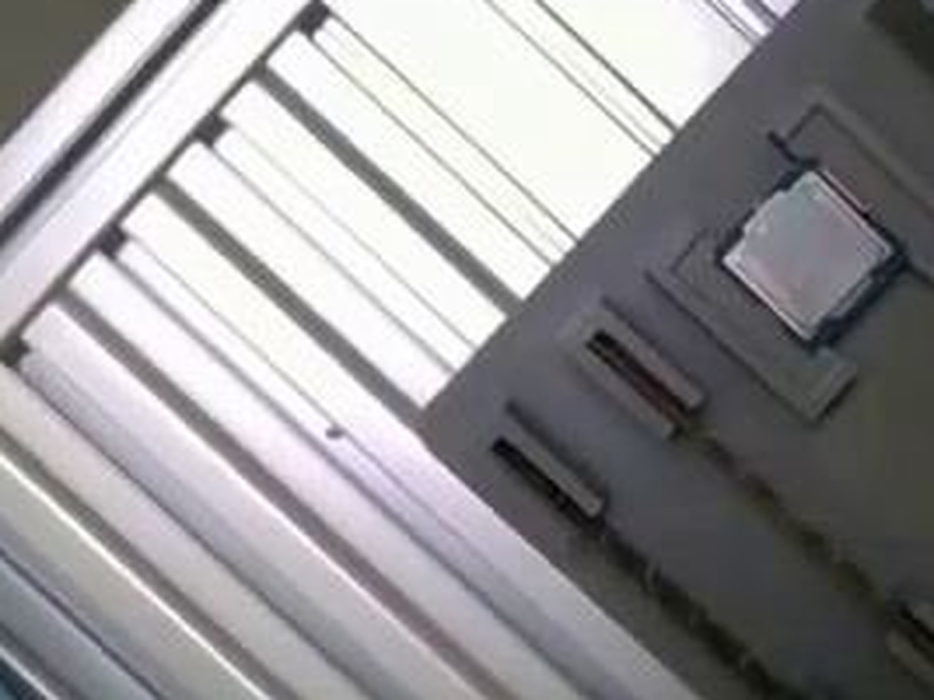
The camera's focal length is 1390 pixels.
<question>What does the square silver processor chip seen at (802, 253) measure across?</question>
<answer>3.6 centimeters</answer>
